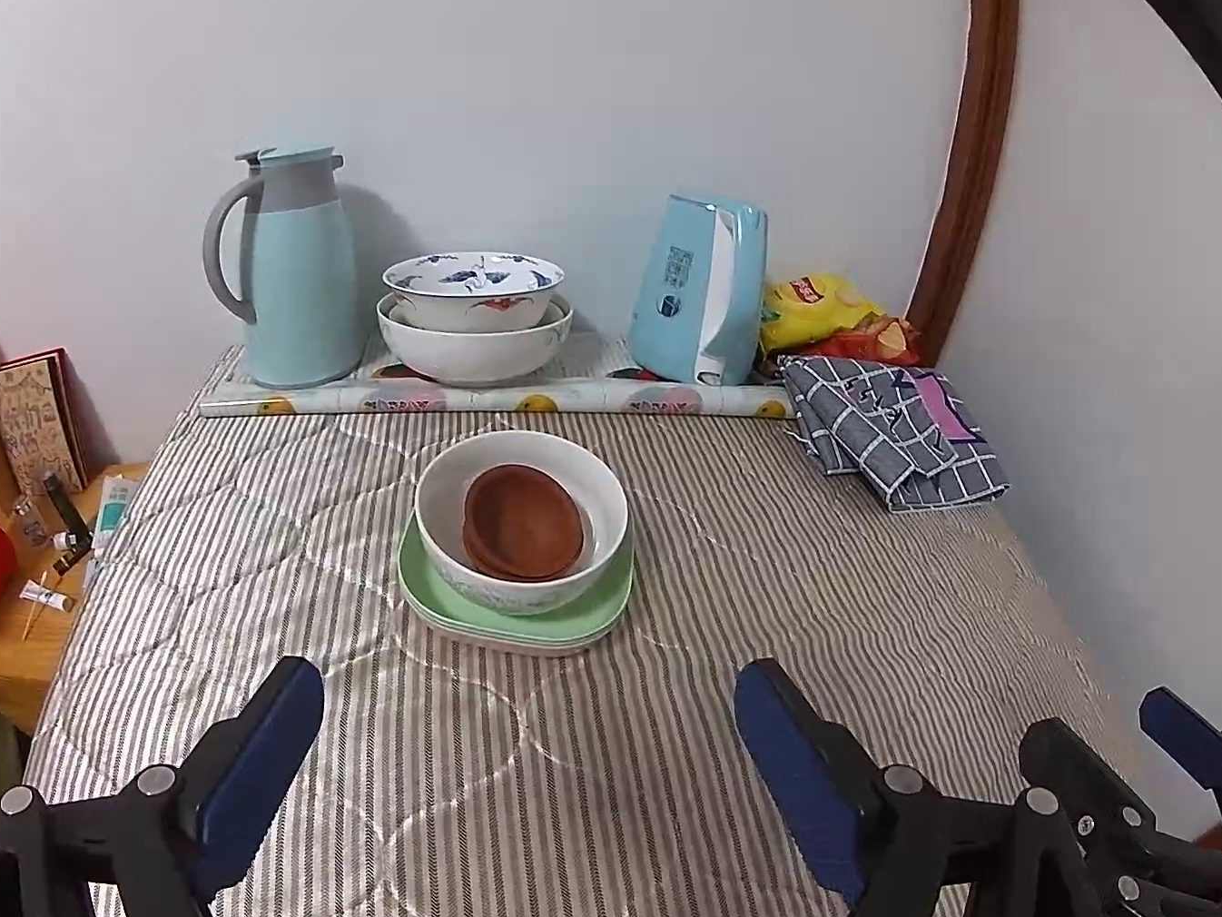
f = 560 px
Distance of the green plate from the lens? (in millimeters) 327
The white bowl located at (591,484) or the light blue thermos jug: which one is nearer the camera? white bowl
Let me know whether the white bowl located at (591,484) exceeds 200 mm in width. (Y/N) N
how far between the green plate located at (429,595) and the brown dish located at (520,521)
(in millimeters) 70
